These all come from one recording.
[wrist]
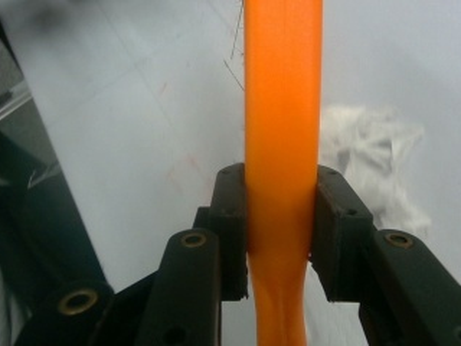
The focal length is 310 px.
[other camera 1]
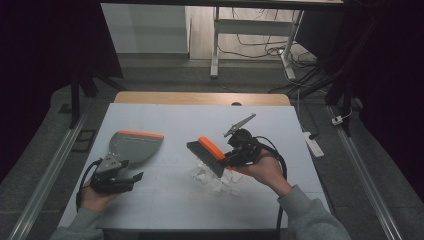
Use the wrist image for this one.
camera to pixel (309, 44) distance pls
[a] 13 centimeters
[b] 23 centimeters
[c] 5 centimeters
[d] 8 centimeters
[d]
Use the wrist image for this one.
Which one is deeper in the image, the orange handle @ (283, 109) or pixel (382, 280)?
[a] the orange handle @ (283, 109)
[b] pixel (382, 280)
[a]
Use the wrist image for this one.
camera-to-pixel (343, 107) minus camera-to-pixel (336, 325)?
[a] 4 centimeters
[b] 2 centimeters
[a]
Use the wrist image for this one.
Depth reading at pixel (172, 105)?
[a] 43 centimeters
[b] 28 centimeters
[b]
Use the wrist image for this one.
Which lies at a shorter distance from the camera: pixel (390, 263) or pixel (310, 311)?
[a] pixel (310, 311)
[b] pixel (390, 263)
[b]
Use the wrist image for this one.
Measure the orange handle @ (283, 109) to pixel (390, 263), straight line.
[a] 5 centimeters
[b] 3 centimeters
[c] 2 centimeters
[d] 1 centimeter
[a]
